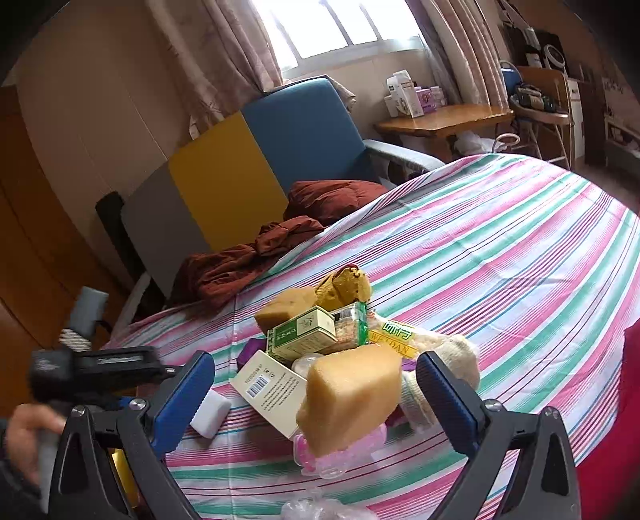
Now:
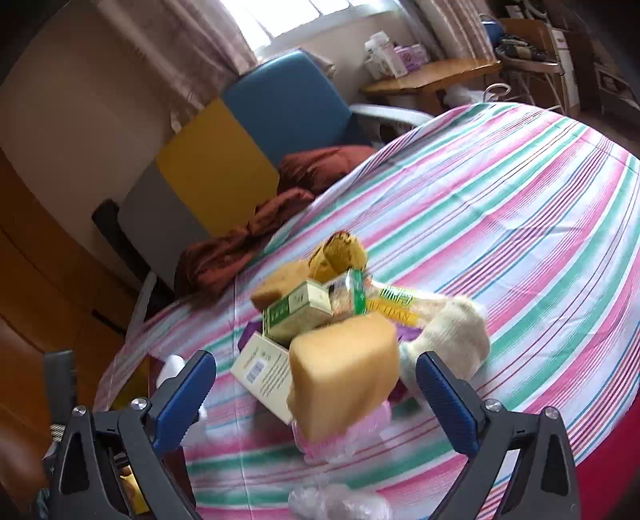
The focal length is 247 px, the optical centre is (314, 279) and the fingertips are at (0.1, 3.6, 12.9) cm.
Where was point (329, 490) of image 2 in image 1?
[323, 503]
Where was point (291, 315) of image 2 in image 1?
[298, 337]
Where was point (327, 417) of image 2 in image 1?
[337, 432]
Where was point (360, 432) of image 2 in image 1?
[358, 450]
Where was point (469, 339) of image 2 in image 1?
[462, 372]
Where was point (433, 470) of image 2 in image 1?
[420, 490]
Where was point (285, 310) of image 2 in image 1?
[292, 332]
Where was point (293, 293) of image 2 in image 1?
[301, 317]
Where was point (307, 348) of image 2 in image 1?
[329, 367]
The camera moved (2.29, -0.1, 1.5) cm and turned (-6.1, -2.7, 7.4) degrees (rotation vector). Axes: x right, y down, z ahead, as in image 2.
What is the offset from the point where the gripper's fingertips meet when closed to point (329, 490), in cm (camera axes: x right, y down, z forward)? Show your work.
Match in image 1: (323, 503)
Lens distortion: too large to triangulate
Estimated depth ≈ 14.7 cm
Right of the camera ≈ 1.2 cm
Down from the camera ≈ 17.3 cm
From the fingertips = (right, down, depth) - fingertips = (1.2, 17.3, 14.7) - (0.1, 3.6, 12.9) = (1.1, 13.7, 1.8) cm
If I closed now, would that point be between the fingertips? no
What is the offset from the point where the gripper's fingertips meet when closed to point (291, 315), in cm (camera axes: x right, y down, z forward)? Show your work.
Match in image 1: (298, 337)
Lens distortion: small
Corrected for the turn = (298, 337) rotated by (6.1, 2.7, -7.4) degrees = (316, 311)
Disparity in x = 316 - 291 = 25 px
Pixels from centre = 316 - 314 = 2 px
Depth = (focal length · move right - pixels from centre · move ahead) / disparity = (247 · 2.29 - 2 · 1.5) / 25 = (565.63 - 3) / 25 = 562.63 / 25 = 22.5 cm
Right of the camera = (x - centre x) · depth / focal length = (291 - 314) · 22.5 / 247 = -2.1 cm
Down from the camera = (y - centre y) · depth / focal length = (315 - 279) · 22.5 / 247 = 3.3 cm
From the fingertips = (right, down, depth) - fingertips = (-2.1, 3.3, 22.5) - (0.1, 3.6, 12.9) = (-2.2, -0.3, 9.6) cm
If I closed now, would that point be between the fingertips? no
